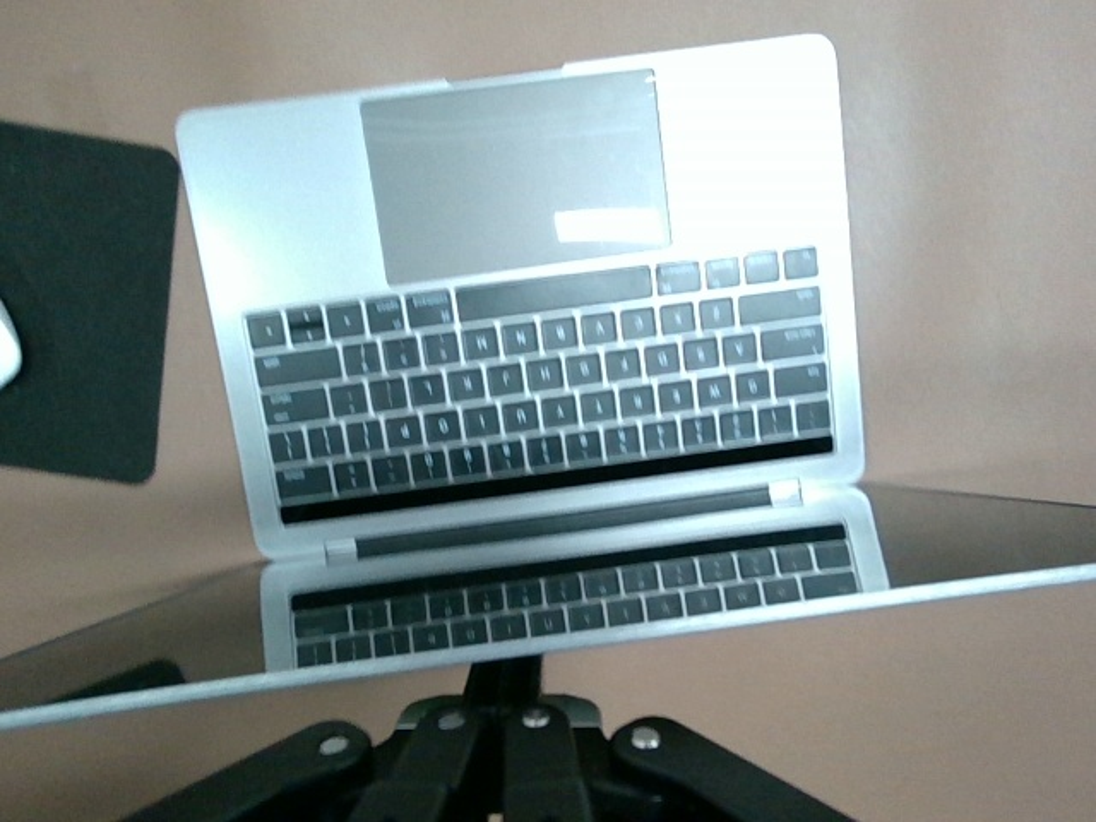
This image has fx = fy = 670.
If the camera's axes are x right, y down, z forward, what are the coordinates of the laptop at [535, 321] relative to the camera, in inches? (-0.3, -1.8, 12.3)
In the camera's frame, with x right, y down, z forward, what is the (x, y, z) position of the white mouse in inches? (-9.8, -1.4, 11.8)
